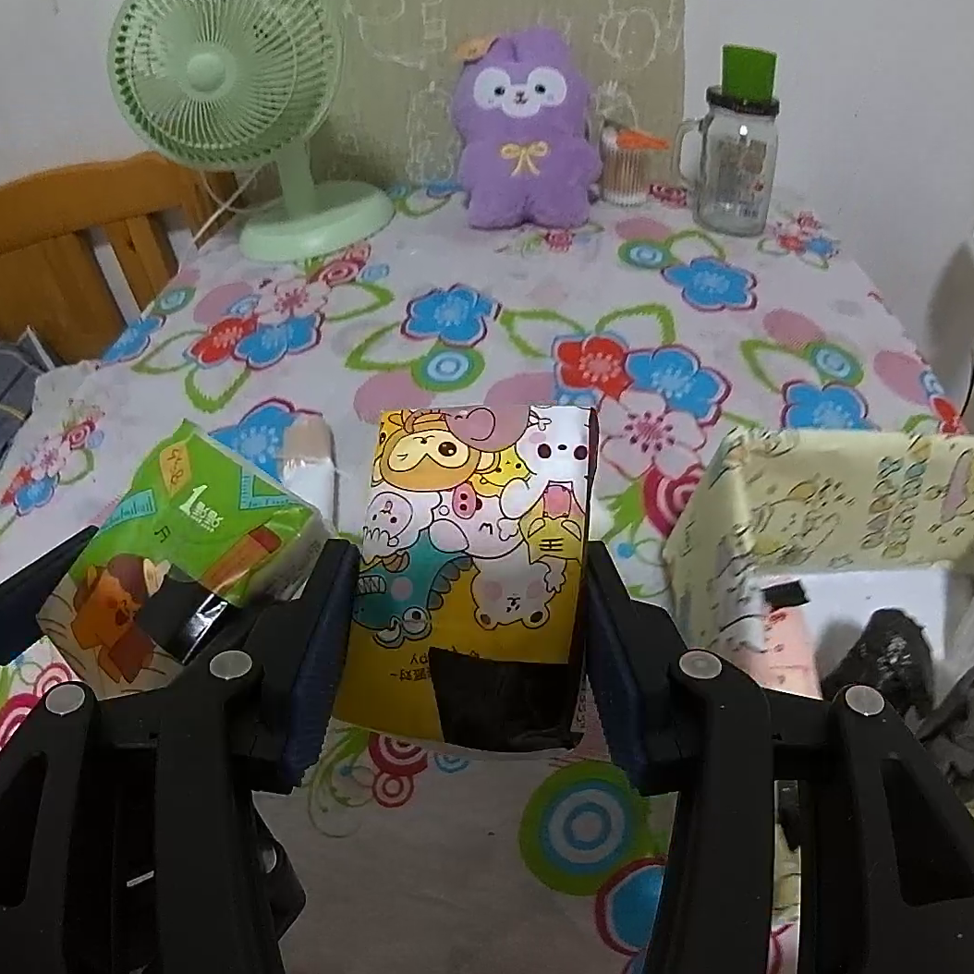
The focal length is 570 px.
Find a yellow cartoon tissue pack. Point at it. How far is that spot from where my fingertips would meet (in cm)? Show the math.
Where the fingertips would meet: at (468, 569), depth ≈ 12.9 cm
Yellow cartoon tissue pack: at (478, 535), depth ≈ 11.0 cm
Forward = object depth - fingertip depth = 11.0 - 12.9 = -1.9 cm
Right of the fingertips ≈ 0.2 cm
Down from the fingertips ≈ -1.3 cm
Distance = sqrt(forward^2 + right^2 + down^2) = sqrt((-1.9)^2 + 0.2^2 + (-1.3)^2) = 2.3 cm
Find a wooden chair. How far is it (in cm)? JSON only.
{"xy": [43, 259], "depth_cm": 73.2}
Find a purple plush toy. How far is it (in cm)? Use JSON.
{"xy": [527, 133], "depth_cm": 48.4}
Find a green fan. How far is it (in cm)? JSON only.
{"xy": [247, 92], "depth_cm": 38.1}
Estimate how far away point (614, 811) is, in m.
0.18
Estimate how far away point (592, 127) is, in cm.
57.3
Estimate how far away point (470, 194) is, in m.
0.53
